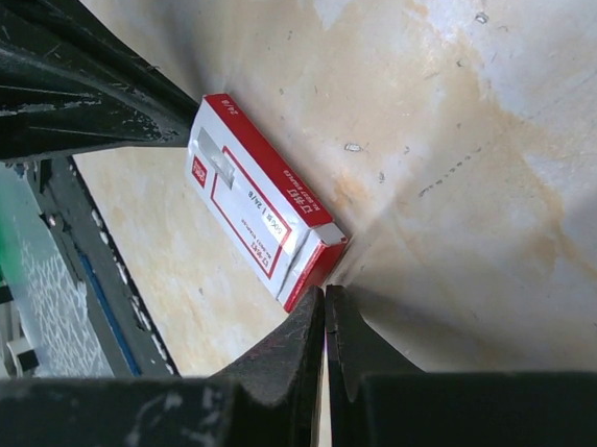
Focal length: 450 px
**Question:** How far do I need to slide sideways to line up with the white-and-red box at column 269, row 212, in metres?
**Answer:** 0.018 m to the left.

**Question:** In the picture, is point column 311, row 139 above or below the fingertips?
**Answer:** Above.

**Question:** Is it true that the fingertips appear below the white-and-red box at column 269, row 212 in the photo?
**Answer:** Yes.

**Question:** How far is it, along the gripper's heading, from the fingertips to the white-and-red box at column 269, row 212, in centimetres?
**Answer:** 1.8 cm.

